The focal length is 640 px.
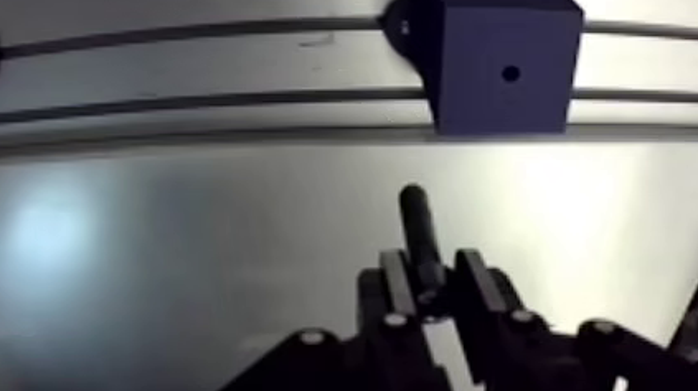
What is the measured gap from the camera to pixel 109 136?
41.5cm

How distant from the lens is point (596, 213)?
0.459 meters

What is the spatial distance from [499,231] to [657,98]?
15.6cm

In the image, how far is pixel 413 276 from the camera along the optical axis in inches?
6.44

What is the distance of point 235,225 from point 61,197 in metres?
0.132

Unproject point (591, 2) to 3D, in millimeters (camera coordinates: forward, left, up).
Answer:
(366, -154, 122)

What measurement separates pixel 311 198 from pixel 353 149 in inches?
1.98

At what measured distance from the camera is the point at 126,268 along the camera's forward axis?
18.85 inches

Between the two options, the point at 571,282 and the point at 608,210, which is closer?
the point at 608,210

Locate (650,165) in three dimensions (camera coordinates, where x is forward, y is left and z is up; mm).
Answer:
(432, -224, 23)

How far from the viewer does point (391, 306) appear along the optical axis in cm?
14.9

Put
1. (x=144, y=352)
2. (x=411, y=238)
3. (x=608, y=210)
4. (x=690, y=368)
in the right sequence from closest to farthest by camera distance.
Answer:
(x=690, y=368), (x=411, y=238), (x=608, y=210), (x=144, y=352)

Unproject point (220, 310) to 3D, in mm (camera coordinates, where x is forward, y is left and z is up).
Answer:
(510, 106, -95)

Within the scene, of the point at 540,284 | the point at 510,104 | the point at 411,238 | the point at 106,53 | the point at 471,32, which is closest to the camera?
the point at 411,238

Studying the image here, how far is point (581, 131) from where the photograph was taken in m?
0.421

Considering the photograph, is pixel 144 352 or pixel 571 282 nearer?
pixel 571 282

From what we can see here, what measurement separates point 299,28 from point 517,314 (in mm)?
280

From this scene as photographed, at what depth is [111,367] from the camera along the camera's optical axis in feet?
1.825

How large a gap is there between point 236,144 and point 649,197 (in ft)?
1.016

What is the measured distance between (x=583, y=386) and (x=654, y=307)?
48.9 centimetres

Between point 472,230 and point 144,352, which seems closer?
point 472,230

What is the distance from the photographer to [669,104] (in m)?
0.413

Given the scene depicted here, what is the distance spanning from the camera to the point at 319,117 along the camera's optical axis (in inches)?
16.32
